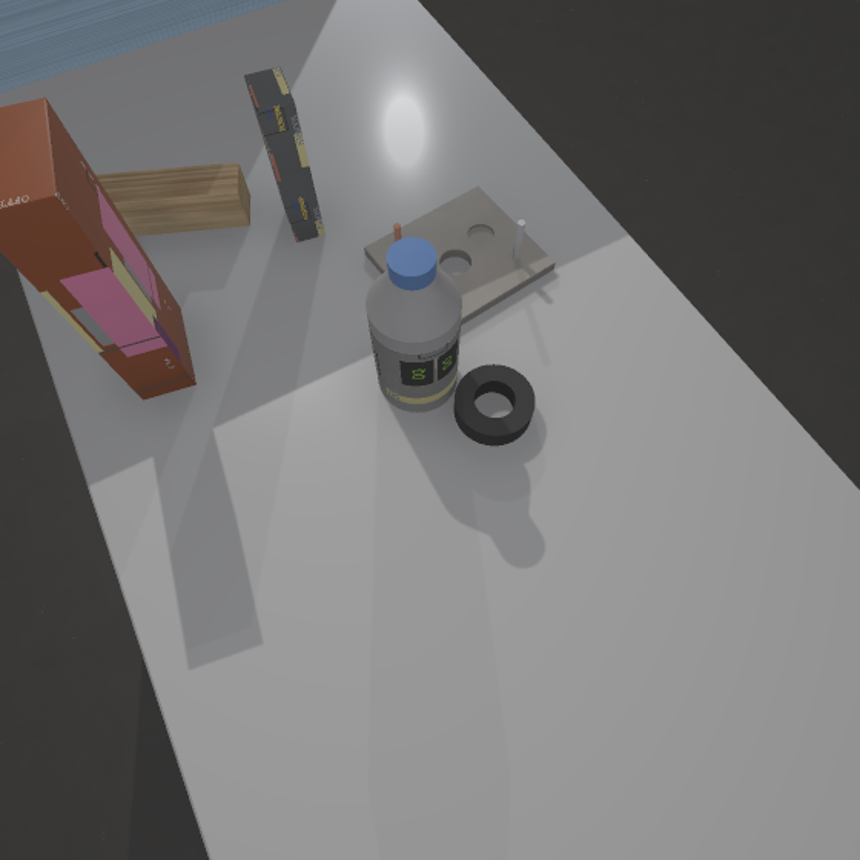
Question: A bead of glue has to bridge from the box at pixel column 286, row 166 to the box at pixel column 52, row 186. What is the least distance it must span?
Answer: 118 millimeters

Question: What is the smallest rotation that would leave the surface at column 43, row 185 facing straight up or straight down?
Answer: 0 deg

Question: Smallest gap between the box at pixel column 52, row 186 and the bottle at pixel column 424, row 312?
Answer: 147 millimeters

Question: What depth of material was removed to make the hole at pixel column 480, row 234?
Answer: 4 millimeters

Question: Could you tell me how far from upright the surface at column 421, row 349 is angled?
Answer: 1 deg

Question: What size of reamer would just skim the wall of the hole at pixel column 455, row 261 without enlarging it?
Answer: 28 millimeters

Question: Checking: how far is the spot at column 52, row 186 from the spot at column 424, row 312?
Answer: 208 millimeters

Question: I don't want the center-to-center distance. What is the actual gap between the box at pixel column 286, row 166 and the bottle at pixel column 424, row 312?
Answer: 142 millimeters

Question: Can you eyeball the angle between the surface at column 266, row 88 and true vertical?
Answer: 90 deg

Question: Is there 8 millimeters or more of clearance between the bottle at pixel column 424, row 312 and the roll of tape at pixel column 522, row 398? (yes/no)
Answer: no

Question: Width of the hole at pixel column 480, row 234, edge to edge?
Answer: 25 millimeters

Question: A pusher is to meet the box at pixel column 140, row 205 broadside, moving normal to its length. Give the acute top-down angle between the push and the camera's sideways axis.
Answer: 84 deg

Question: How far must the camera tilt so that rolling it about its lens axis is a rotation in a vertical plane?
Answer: 65 deg

